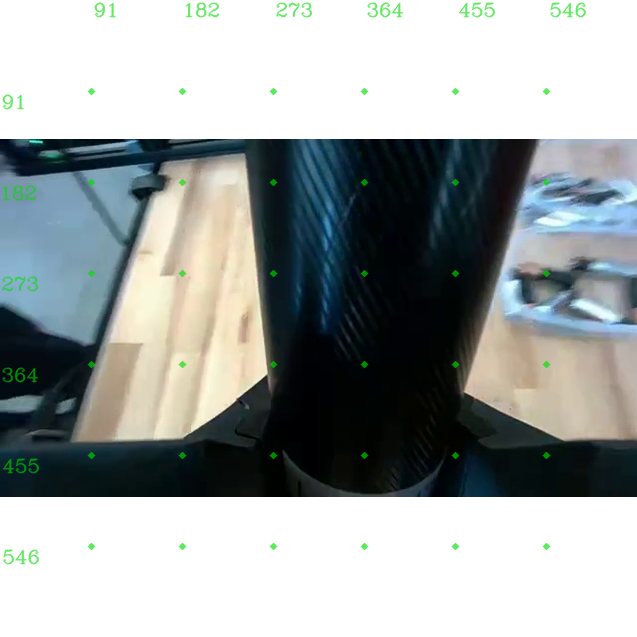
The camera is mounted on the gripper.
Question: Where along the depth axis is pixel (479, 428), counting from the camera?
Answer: 0.061 m.

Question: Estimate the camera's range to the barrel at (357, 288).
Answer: The barrel at (357, 288) sits about 0.048 m away.

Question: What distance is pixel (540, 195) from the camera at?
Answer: The depth is 0.362 m.

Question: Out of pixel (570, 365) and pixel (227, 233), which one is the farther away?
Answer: Pixel (227, 233) is the farther one.

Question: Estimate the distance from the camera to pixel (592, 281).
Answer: It's 0.317 m away.

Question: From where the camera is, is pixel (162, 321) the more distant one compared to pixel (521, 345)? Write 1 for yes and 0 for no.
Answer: 1

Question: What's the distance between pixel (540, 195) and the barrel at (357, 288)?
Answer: Around 0.423 m.

